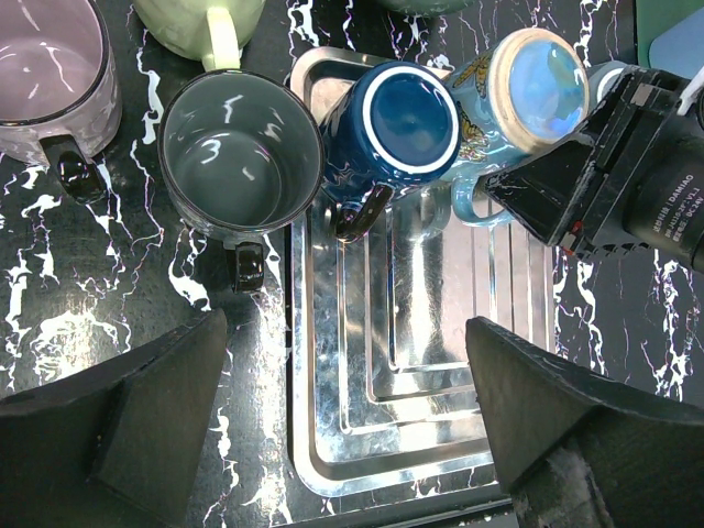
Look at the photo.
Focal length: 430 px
deeper of the spot at pixel (58, 375) and the metal tray near (407, 440): metal tray near (407, 440)
the spot at pixel (560, 320) depth value (mm): 430
the spot at pixel (409, 388) depth value (mm): 361
